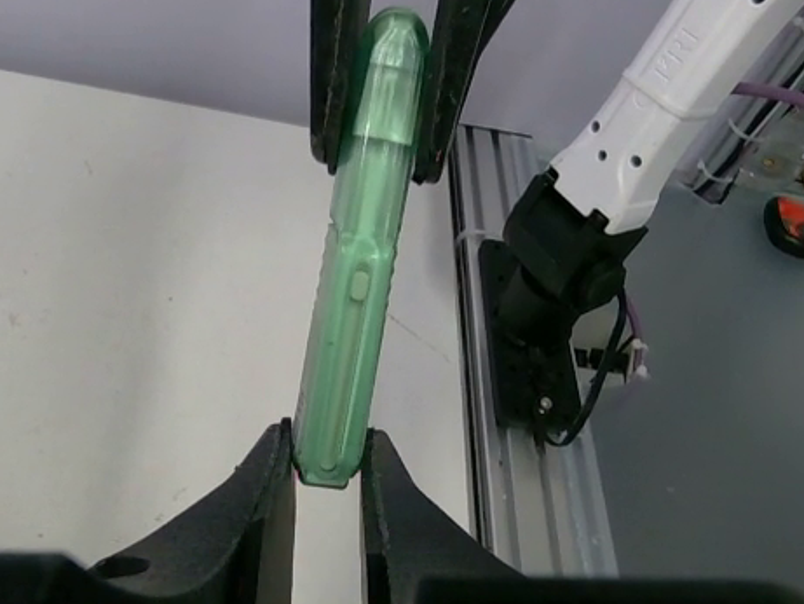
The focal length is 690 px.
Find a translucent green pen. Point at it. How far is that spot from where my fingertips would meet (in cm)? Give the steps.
Where the fingertips would meet: at (333, 443), depth: about 14.9 cm
Translucent green pen: at (375, 149), depth: about 11.4 cm
Forward = object depth - fingertip depth = 11.4 - 14.9 = -3.5 cm
Right of the fingertips: about 0.8 cm
Down from the fingertips: about -5.3 cm
Distance = sqrt(forward^2 + right^2 + down^2) = sqrt((-3.5)^2 + 0.8^2 + (-5.3)^2) = 6.4 cm
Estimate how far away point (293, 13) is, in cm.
66.4
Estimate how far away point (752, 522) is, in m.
0.512
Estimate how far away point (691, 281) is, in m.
0.670
